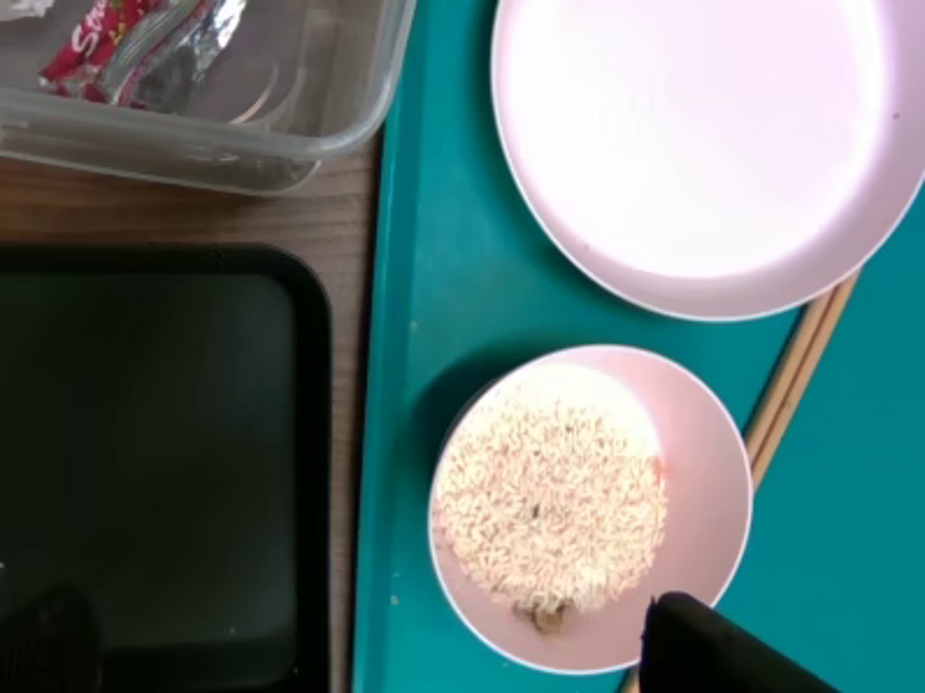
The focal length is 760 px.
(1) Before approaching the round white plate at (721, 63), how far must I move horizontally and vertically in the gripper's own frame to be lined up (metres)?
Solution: 0.140 metres right, 0.045 metres up
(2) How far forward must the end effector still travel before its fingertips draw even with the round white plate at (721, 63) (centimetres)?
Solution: roughly 25.5 centimetres
